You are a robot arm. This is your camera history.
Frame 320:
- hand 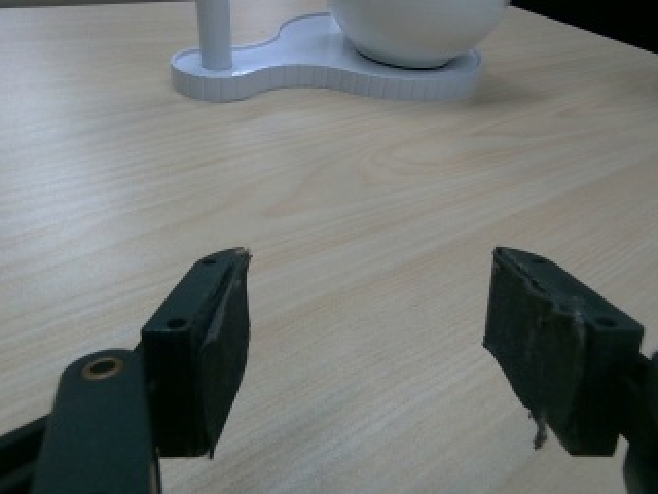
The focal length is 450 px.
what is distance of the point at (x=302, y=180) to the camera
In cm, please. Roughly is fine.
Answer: ~22 centimetres
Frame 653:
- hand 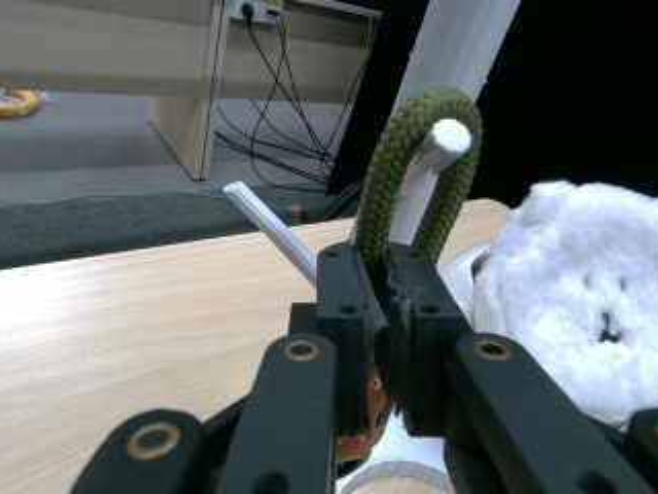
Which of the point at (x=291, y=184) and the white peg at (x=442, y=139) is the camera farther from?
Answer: The point at (x=291, y=184)
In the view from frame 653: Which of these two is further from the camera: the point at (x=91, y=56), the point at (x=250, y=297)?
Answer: The point at (x=91, y=56)
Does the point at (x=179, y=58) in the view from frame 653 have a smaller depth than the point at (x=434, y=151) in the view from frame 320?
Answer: No
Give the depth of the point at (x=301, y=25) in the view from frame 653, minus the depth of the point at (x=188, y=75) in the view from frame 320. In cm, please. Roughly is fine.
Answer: 128 centimetres
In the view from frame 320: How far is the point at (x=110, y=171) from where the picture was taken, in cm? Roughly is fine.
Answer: ~21 centimetres
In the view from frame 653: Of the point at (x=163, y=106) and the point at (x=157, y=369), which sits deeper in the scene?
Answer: The point at (x=163, y=106)
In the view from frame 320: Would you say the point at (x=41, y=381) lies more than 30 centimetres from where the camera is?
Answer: No
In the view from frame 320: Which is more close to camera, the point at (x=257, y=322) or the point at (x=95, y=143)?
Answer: The point at (x=257, y=322)
